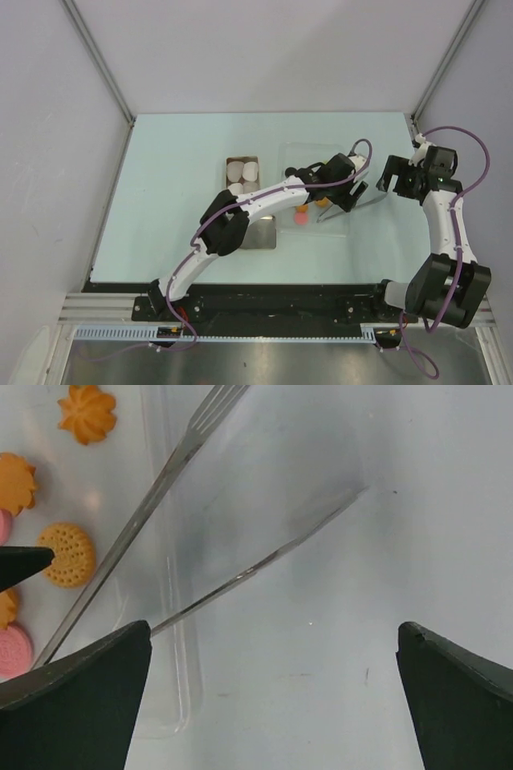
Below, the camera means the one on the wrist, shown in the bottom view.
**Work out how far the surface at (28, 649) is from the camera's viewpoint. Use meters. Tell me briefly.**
Close to 0.343 metres.

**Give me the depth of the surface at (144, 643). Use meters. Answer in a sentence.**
It's 0.146 metres away.

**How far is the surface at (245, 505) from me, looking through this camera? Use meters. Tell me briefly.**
Roughly 0.288 metres.

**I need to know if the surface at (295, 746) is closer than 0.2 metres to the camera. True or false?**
false

